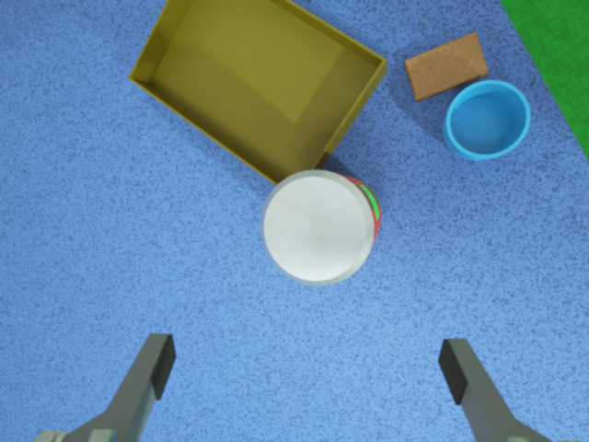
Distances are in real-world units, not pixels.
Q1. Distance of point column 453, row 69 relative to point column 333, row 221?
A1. 17.1 centimetres.

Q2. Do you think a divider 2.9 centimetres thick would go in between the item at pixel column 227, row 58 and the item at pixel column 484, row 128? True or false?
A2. True.

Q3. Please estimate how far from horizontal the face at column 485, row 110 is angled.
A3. 0 degrees.

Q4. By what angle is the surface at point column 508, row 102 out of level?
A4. 87 degrees.

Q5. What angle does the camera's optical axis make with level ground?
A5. 74 degrees.

